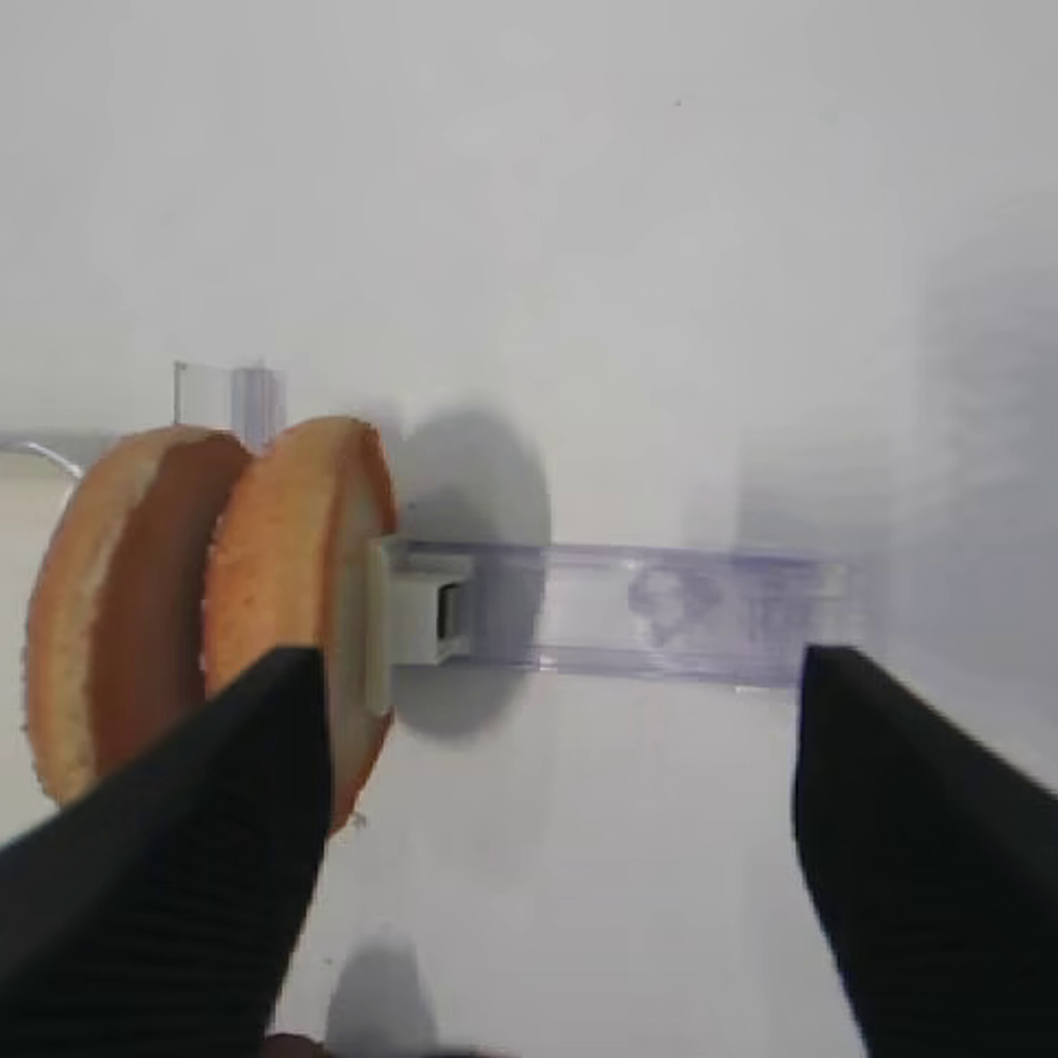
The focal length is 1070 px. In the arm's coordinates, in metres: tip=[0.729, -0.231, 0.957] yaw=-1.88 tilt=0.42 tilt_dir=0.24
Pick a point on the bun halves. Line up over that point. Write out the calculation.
Bun halves: at (217, 607)
Spot straight below the gripper: (696, 580)
Offset right in the image: about -0.084 m
Offset up in the image: about 0.001 m
Image right, in the arm's axes = (cos(yaw), sin(yaw)) = (cos(-1.88), sin(-1.88)) = (-0.304, -0.953)
Image up, in the arm's axes = (-sin(yaw), cos(yaw)) = (0.953, -0.304)
Move = offset right * image right + offset up * image up = -0.084 * (-0.304, -0.953) + 0.001 * (0.953, -0.304) = (0.026, 0.080) m
Goal = tip + move = (0.729, -0.231) + (0.026, 0.080) = (0.755, -0.151) m
Distance to move = sqrt(0.026^2 + 0.080^2) = 0.084 m
Lined up before the move (within 0.02 m)? 0.084 >= 0.02, so no
